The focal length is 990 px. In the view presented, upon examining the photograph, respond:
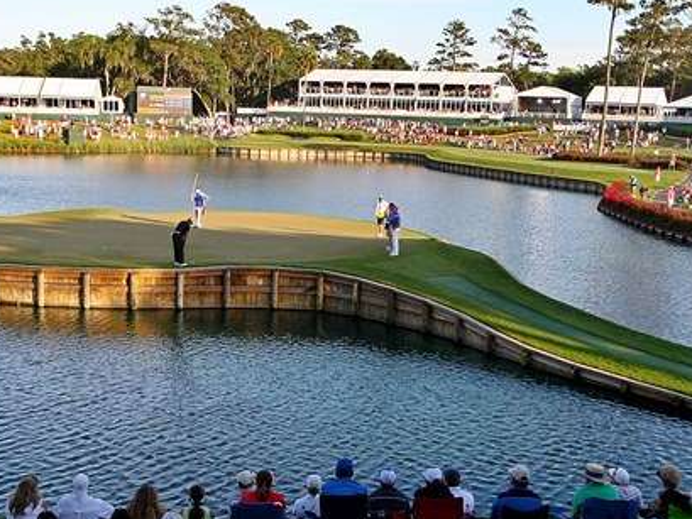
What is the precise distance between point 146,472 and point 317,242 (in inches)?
819

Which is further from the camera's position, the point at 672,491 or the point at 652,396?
the point at 652,396

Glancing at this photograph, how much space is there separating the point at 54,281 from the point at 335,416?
43.9 feet

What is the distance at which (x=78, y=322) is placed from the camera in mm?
30346

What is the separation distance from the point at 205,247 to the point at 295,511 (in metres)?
24.9

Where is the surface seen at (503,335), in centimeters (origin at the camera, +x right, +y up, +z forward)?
(434, -209, 2741)

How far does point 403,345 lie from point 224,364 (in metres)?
5.53

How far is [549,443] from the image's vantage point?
67.9 ft

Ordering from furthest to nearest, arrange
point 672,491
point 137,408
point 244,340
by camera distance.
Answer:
point 244,340
point 137,408
point 672,491

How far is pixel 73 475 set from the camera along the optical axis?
18.3 metres

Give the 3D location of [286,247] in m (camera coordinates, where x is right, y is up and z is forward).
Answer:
(-2.20, 0.45, 37.04)

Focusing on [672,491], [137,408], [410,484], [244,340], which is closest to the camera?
[672,491]

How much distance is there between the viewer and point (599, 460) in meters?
19.7

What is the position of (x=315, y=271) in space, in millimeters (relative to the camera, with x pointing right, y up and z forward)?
(-991, -377, 32624)

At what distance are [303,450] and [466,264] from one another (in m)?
17.6

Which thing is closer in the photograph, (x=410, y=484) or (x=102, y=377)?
(x=410, y=484)

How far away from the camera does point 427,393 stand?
24316 mm

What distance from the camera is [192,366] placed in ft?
85.5

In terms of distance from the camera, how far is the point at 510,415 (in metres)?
22.6

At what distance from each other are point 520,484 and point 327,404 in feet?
38.4

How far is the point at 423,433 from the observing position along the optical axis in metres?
21.2

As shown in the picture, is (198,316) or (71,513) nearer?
(71,513)

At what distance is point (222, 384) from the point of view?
2446 cm
